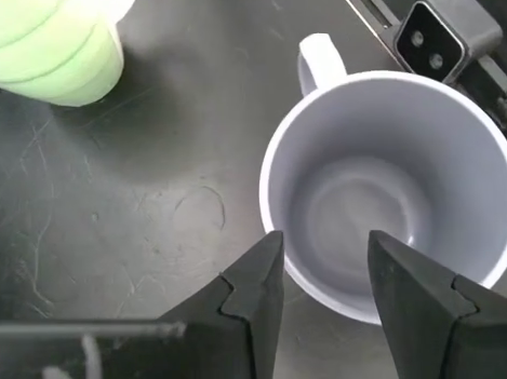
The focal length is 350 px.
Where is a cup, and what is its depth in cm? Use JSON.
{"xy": [390, 161], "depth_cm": 18.6}
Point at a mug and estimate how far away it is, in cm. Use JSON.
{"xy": [35, 42], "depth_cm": 15.7}
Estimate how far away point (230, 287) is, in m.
0.069
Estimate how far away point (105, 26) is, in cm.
19.4
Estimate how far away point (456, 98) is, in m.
0.119
